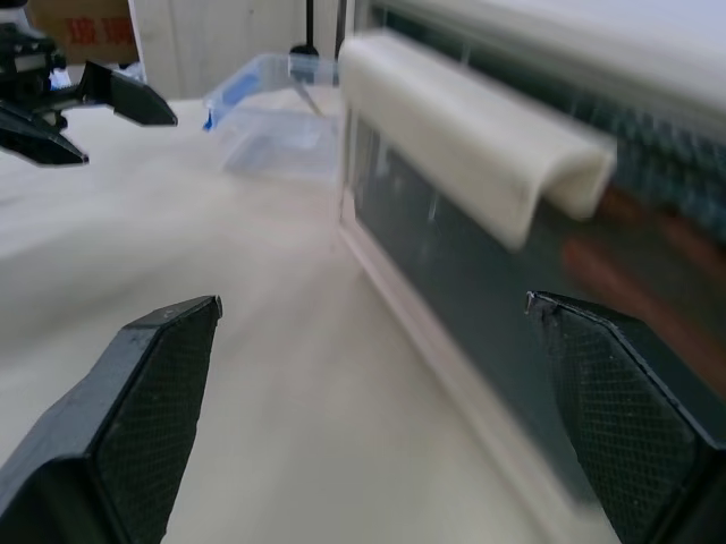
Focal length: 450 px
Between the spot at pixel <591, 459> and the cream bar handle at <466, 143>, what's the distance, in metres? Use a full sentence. A string stretched from the spot at pixel <591, 459> to the cream bar handle at <466, 143> would measure 0.090 m.
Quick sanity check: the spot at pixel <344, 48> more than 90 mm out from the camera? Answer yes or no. Yes
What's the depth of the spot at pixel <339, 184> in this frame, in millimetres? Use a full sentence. In this image, the depth of the spot at pixel <339, 184> is roughly 299 mm.
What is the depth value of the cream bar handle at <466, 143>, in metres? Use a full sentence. Measured from the camera, the cream bar handle at <466, 143> is 0.133 m away.
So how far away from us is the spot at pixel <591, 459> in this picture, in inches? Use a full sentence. In this image, the depth of the spot at pixel <591, 459> is roughly 3.0 in.
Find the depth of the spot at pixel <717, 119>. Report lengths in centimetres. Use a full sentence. Along the camera's viewing axis, the spot at pixel <717, 119> is 10.6 cm out.
